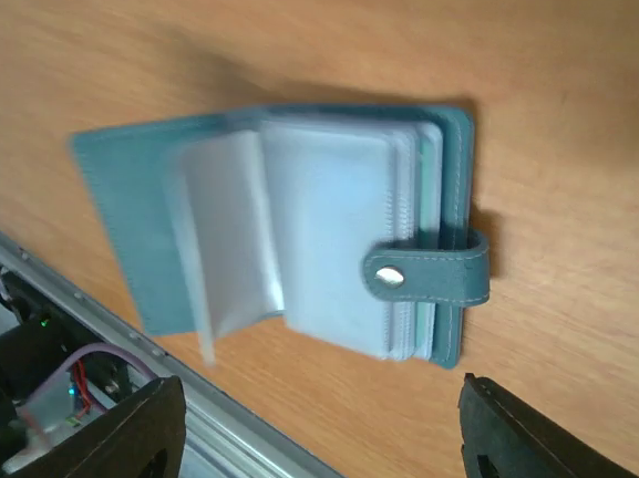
Question: Depth to the card holder near (227, 231), please. I need it in cm. Answer in JSON.
Answer: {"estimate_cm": 17.1}

Question: Grasp planning: width of the card holder near (227, 231) in cm? Answer in JSON.
Answer: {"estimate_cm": 9.2}

